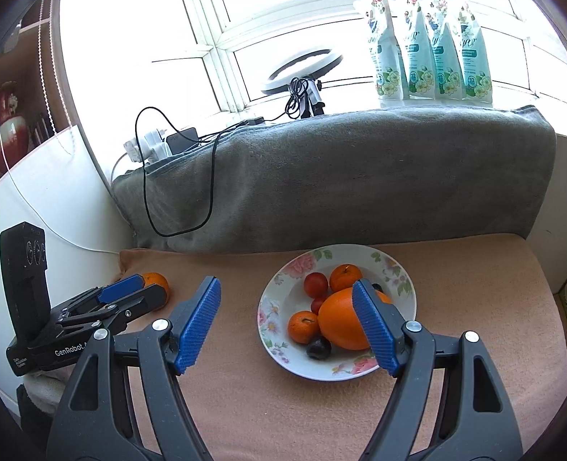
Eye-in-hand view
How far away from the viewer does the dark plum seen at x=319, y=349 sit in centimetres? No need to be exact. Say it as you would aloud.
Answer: Twenty centimetres
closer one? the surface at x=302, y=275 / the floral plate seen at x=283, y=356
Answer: The floral plate seen at x=283, y=356
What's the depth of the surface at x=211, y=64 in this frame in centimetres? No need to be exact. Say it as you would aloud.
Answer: Seventy-eight centimetres
